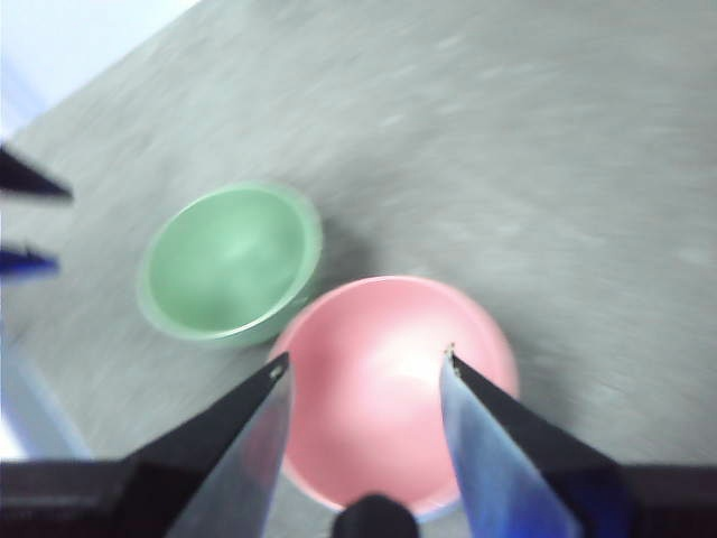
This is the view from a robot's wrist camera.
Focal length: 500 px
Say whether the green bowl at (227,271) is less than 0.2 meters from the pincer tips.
Nope.

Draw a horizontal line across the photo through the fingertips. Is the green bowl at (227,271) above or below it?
Above.

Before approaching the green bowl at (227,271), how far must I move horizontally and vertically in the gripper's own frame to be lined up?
Left 0.131 meters, then down 0.104 meters.

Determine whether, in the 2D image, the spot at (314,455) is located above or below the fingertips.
Below.

